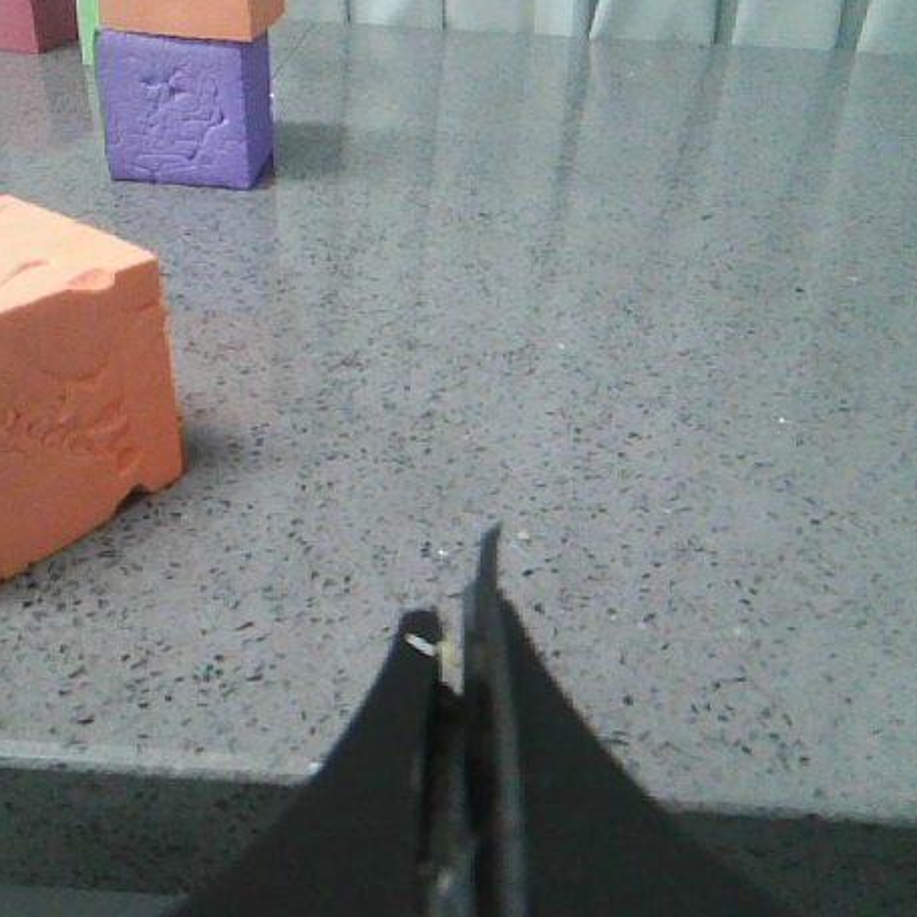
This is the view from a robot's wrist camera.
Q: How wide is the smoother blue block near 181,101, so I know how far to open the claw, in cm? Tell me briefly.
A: To fit around the smoother blue block near 181,101, the fingers should spread 7 cm.
